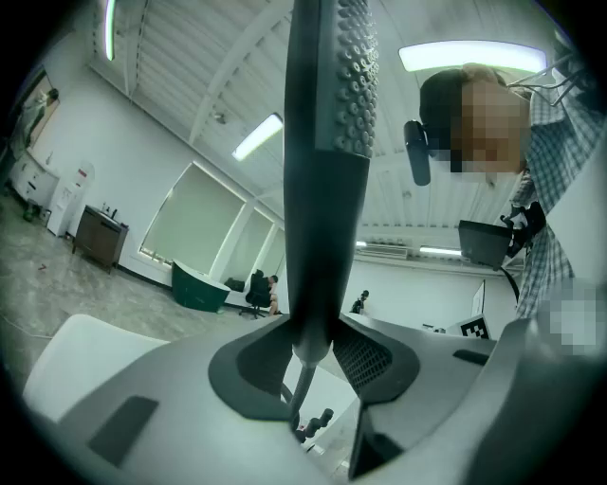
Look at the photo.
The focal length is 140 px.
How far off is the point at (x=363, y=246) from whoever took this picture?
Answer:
About 13.5 ft
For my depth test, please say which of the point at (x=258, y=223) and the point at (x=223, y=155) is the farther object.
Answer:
The point at (x=258, y=223)
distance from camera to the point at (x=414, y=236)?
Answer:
About 8.1 ft
